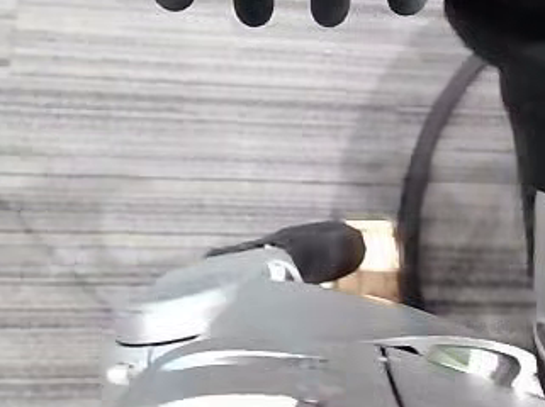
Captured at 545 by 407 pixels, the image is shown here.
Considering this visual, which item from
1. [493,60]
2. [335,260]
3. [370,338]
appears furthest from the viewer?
[335,260]

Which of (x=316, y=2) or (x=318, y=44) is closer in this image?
(x=316, y=2)

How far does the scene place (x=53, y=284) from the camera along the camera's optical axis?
0.60 metres

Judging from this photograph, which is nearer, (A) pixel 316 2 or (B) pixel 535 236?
(B) pixel 535 236

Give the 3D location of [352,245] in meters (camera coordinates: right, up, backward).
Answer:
(0.095, -0.048, -0.608)

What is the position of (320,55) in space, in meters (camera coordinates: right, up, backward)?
(0.061, 0.191, -0.638)

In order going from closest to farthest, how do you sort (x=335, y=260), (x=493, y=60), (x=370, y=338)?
(x=493, y=60), (x=370, y=338), (x=335, y=260)

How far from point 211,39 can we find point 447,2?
0.61m

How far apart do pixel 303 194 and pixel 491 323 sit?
280 mm

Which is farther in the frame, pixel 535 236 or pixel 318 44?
pixel 318 44

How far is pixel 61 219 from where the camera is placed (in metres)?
0.61

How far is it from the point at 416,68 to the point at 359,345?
0.55 metres

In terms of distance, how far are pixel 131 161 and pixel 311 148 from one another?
0.705ft

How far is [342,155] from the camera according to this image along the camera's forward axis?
2.055 feet

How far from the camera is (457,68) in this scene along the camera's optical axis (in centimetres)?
65.4

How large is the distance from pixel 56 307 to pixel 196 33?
358 millimetres

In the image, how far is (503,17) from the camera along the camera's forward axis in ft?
0.19

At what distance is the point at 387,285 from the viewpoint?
642 mm

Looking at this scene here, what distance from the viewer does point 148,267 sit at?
60.5cm

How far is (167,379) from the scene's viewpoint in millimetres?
133

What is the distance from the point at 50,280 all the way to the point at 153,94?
24.1 cm

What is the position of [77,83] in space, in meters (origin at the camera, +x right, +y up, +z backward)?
(-0.235, 0.146, -0.625)

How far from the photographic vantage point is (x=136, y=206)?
61.3cm
